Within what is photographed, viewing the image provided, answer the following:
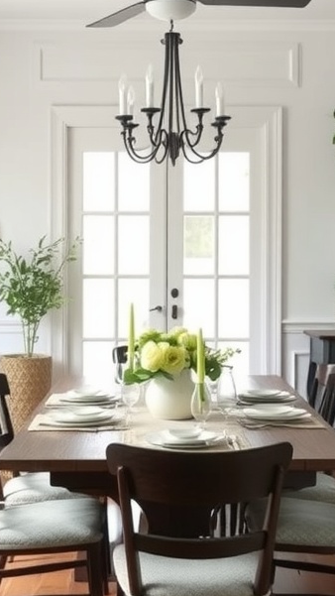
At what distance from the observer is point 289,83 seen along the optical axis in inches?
233

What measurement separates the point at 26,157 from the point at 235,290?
1580 millimetres

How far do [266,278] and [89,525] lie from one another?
312 centimetres

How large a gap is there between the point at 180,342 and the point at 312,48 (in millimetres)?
3200

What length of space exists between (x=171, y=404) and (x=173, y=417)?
2.1 inches

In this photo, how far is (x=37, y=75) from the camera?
19.3ft

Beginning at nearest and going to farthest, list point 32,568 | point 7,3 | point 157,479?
point 157,479
point 32,568
point 7,3

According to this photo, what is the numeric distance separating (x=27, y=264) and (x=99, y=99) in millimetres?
1137

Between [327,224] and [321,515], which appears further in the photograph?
[327,224]

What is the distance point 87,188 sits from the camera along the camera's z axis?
595 cm

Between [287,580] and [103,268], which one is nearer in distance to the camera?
[287,580]

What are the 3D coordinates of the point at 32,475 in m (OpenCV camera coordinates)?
(-0.56, 0.74, 3.87)

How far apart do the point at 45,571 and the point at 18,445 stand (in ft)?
1.62

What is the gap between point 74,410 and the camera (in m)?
3.52

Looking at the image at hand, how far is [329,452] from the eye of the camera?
2802 millimetres

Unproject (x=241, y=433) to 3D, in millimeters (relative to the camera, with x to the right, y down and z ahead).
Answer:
(248, 456, 3119)

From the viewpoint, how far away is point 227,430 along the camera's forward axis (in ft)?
10.4

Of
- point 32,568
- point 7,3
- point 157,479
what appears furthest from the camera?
point 7,3

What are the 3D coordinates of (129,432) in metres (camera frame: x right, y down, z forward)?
(-0.13, 0.46, 3.15)

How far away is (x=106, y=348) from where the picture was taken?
5968mm

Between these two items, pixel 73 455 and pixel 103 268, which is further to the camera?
pixel 103 268

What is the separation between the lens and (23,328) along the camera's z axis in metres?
5.85

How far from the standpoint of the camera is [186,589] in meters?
2.50
